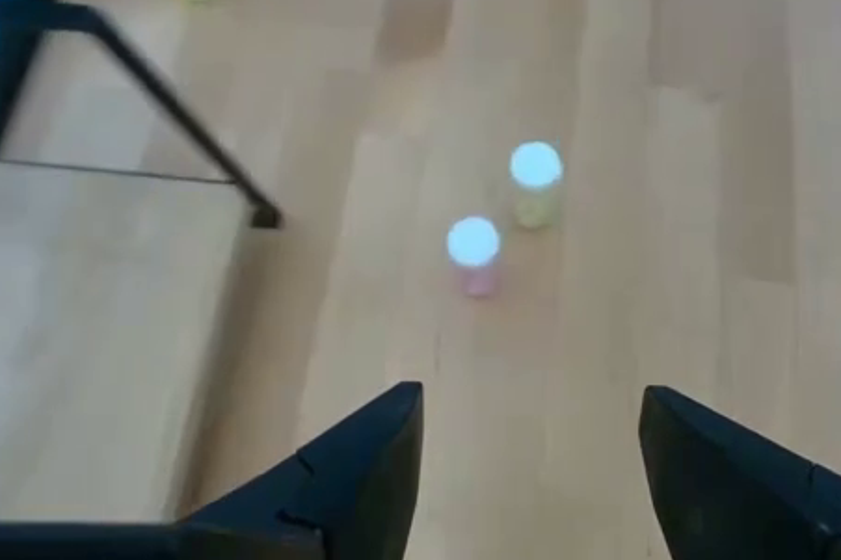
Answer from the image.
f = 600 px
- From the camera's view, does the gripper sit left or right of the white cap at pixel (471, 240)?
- right
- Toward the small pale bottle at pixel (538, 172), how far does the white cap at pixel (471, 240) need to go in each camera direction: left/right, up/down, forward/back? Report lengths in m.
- right 0.04 m; up 0.04 m; forward 0.01 m
